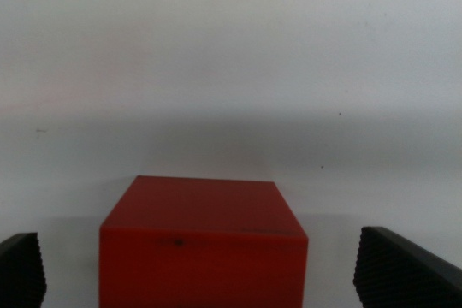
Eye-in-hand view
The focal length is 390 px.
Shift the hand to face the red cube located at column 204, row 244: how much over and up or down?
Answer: left by 0.1 inches, up by 0.5 inches
